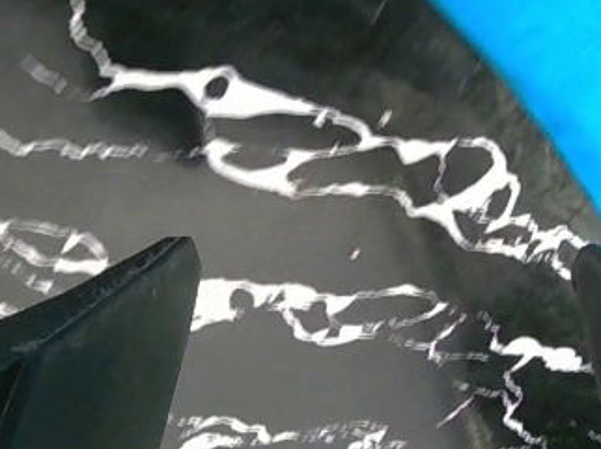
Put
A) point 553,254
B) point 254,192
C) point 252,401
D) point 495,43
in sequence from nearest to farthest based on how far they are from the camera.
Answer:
point 495,43, point 254,192, point 553,254, point 252,401

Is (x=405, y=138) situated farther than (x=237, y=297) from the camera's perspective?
No

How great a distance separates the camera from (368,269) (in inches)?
7.49

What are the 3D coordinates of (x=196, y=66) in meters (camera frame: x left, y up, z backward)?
(0.021, 0.033, -0.151)

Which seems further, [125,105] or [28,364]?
[125,105]

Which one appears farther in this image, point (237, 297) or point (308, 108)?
point (237, 297)

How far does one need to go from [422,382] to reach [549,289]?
49mm

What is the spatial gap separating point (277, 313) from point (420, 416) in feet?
0.220

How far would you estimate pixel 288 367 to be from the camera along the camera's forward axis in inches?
8.31

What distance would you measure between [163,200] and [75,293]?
5.6 cm

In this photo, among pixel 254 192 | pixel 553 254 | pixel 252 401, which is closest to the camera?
pixel 254 192

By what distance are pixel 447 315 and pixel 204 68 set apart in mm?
99

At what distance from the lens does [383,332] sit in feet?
0.675

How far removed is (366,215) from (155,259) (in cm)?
6.2

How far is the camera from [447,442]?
0.794 ft

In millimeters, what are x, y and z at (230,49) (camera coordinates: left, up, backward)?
(14, 36, -149)

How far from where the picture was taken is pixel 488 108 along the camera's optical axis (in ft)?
0.535

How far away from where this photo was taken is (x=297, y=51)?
0.151m

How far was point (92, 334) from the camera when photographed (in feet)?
0.353

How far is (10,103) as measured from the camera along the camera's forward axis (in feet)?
0.504

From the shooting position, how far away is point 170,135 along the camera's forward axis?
161 millimetres

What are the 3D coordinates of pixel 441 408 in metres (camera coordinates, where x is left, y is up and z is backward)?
(-0.045, -0.058, -0.231)
